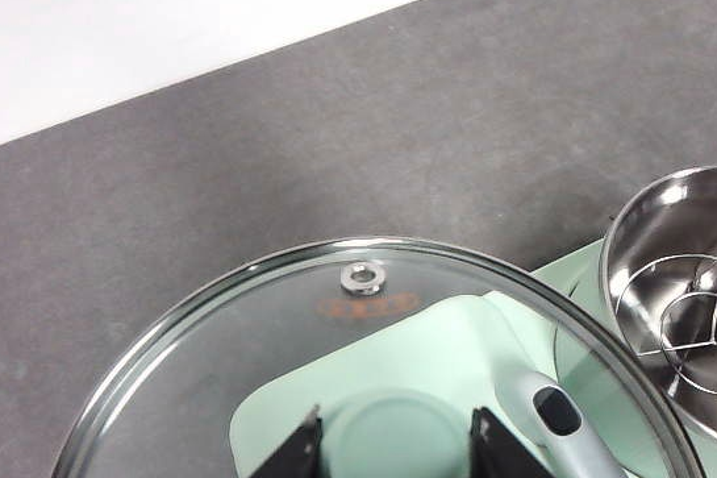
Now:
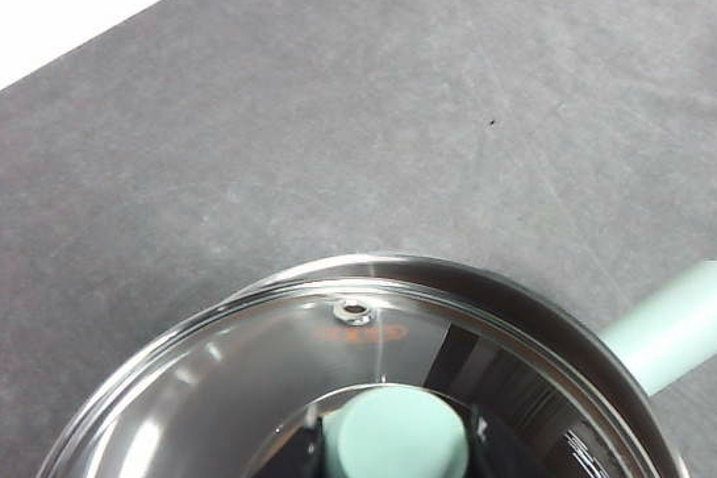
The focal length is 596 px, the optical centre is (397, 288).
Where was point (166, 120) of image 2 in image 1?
[557, 47]
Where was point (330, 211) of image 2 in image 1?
[665, 149]
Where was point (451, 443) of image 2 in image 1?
moved
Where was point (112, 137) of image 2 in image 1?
[518, 49]
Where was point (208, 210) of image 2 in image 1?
[576, 121]
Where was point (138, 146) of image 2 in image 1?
[535, 61]
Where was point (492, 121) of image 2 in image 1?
out of view
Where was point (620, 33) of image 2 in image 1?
out of view
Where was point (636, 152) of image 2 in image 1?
out of view
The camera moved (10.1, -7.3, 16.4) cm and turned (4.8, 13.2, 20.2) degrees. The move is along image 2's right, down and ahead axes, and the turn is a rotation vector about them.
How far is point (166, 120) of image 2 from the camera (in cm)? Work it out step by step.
Same point in image 1: (557, 47)
Lens distortion: small
Corrected for the turn = (557, 47) rotated by (-4.8, -13.2, -20.2) degrees = (337, 92)
Disparity in x = 337 - 166 = 171 px
Pixels from centre = 337 - 397 = -60 px
Depth = (focal length * move right - pixels from centre * move ahead) / disparity = (596 * 10.1 - (-60) * 16.4) / 171 = (6019.6 - (-984)) / 171 = 7003.6 / 171 = 41.0 cm
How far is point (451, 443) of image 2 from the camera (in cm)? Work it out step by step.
Same point in image 1: it moved, so can't triangulate
Depth: about 10.7 cm
